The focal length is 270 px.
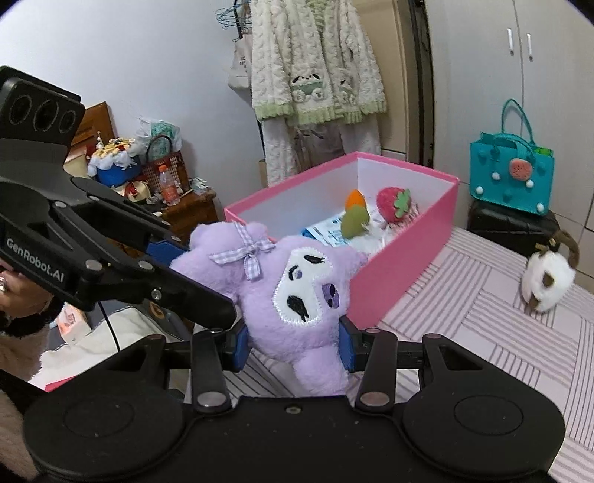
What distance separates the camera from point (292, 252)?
142 millimetres

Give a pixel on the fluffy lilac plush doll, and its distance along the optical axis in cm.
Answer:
(293,286), 13.1 cm

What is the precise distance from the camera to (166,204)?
41.79 inches

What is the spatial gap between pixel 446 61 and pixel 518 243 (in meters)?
0.684

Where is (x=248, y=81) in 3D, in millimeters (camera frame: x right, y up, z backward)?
(-224, 896, -1191)

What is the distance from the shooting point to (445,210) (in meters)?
0.339

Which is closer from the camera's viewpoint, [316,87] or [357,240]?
[357,240]

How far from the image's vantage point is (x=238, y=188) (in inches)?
62.90

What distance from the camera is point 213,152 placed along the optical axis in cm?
140.7

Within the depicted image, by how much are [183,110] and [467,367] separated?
150.9cm

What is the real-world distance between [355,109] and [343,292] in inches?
42.35

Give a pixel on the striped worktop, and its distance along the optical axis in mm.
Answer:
(483, 297), 305 mm

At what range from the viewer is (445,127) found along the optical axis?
2.783ft

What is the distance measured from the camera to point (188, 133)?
1272mm

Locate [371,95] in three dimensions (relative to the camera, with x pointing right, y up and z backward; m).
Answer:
(0.323, 0.656, -0.949)

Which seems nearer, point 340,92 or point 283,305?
point 283,305

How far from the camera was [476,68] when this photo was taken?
626 millimetres

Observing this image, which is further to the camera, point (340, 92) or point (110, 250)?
point (340, 92)

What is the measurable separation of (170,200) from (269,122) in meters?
0.515
